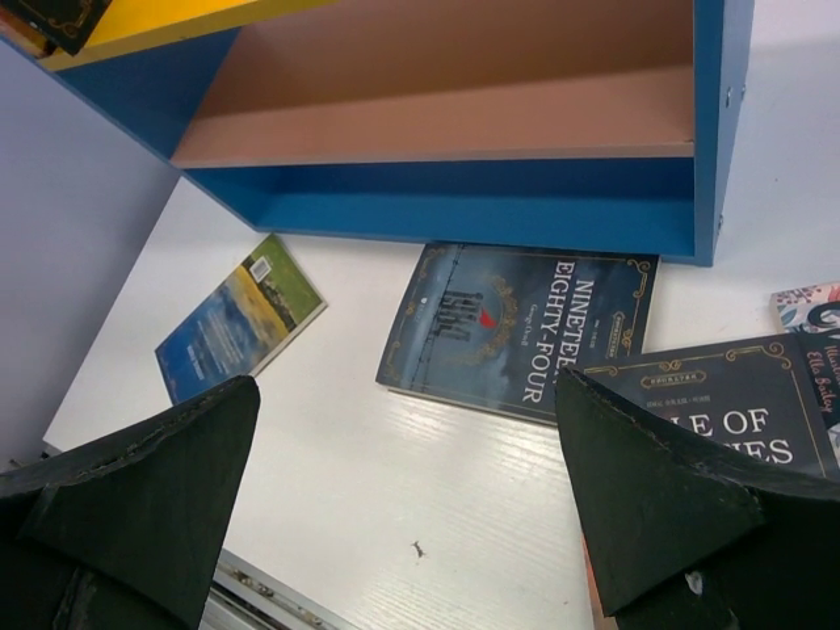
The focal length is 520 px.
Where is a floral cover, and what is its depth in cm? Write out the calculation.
Position in the image: (805, 305)
Opposite edges: (803, 287), (809, 332)
Span in the image = sqrt((809 - 803)^2 + (332 - 287)^2) = 45 px
Actual span ≈ 3.1 cm
Depth = focal length * actual span / span in the image = 520 * 3.1 / 45 = 35.8 cm
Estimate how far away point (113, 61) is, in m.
0.455
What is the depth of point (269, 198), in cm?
63.3
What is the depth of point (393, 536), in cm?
41.2
